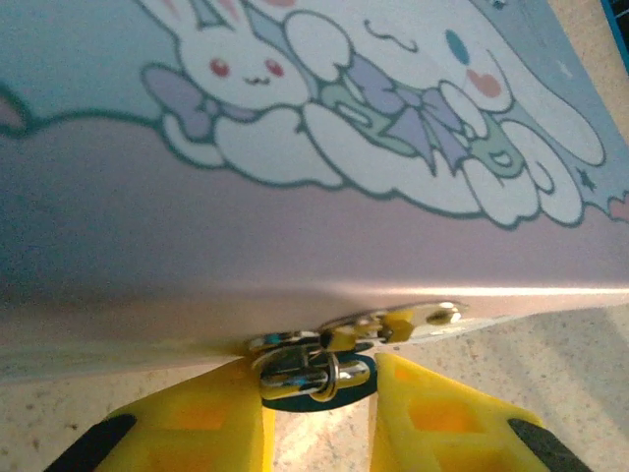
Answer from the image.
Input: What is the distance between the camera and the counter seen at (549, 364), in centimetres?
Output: 24.6 cm
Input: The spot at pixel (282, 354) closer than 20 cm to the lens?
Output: yes
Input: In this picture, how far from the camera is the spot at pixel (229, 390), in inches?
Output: 2.8 in
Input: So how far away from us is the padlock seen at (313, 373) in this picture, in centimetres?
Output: 7.2 cm
